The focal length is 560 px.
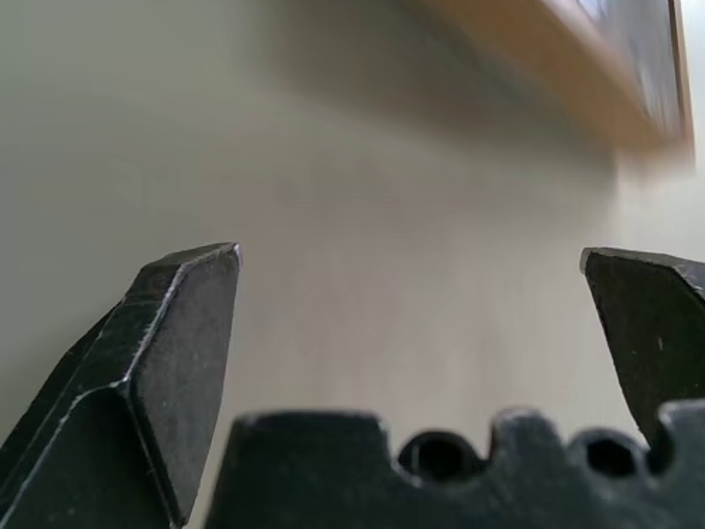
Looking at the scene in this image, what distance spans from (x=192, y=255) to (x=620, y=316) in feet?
0.23

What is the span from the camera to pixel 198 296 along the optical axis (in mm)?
80

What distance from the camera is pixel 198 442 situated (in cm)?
7.9

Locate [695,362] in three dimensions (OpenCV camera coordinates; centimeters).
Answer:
(4.4, 1.3, 7.0)

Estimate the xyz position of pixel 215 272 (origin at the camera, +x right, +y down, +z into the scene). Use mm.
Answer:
(-22, 1, 89)

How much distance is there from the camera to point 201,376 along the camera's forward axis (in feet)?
0.27

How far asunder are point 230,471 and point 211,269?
0.04m

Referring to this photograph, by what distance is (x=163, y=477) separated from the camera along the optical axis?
0.224ft

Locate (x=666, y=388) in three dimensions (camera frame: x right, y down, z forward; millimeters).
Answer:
(44, 18, 77)

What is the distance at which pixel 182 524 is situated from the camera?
7.3 centimetres

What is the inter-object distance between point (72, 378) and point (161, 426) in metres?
0.01

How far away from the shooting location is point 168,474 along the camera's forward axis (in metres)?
0.07

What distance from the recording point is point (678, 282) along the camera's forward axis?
0.07 m

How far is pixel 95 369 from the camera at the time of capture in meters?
0.06

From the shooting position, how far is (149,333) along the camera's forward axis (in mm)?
67

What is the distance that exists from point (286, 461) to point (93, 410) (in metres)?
0.02
